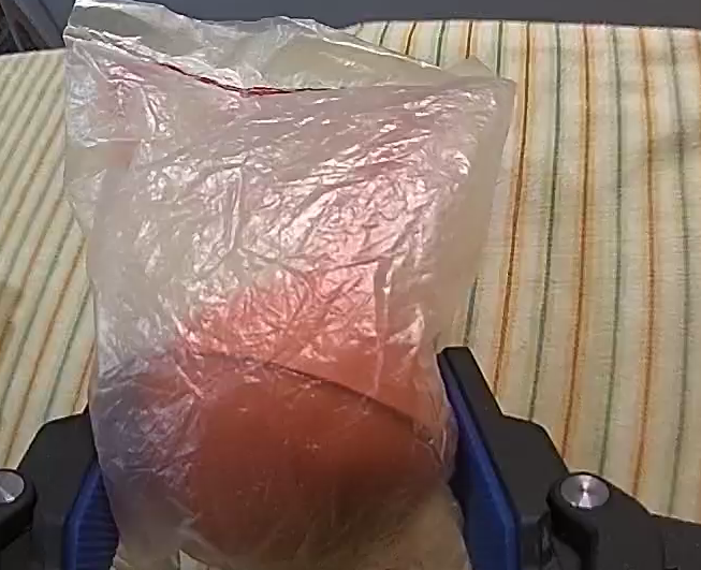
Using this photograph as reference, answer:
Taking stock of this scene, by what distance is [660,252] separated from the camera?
15.3cm

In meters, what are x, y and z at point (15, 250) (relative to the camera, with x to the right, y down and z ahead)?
(-0.110, -0.009, 0.200)

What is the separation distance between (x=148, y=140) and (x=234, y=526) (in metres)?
0.066

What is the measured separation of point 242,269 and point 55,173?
14.9 centimetres

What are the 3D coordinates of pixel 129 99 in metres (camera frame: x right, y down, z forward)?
(-0.041, -0.034, 0.116)

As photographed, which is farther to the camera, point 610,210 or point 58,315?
point 58,315

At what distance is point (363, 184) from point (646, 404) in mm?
87

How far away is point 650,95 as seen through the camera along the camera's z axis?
0.559 ft

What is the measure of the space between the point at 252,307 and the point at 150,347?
0.015m

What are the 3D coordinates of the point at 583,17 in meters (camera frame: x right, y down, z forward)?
(0.223, -0.241, 0.556)

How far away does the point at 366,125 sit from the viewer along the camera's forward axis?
11.4cm

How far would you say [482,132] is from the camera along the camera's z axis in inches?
4.67

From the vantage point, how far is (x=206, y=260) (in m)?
0.093

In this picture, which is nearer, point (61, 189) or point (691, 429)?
point (691, 429)

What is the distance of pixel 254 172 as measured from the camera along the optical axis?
10.4 cm

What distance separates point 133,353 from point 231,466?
0.020 meters

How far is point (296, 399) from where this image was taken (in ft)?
0.278

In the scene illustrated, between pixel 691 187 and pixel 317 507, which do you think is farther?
pixel 691 187

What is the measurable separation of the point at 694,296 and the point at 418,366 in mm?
92

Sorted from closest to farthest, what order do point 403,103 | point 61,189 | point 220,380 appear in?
point 220,380, point 403,103, point 61,189

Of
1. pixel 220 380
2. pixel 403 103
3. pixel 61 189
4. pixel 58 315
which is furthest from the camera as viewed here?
pixel 61 189

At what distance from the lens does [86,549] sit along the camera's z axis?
77 mm

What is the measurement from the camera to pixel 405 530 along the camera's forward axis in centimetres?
9.8
